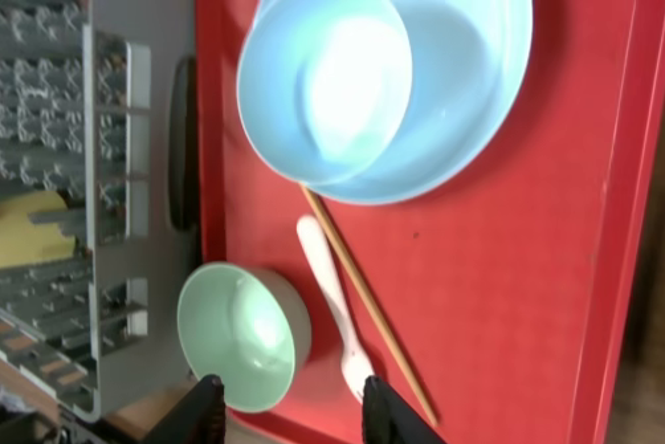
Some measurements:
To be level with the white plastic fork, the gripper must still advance 0.214 m.
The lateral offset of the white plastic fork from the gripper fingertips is 0.020 m right.
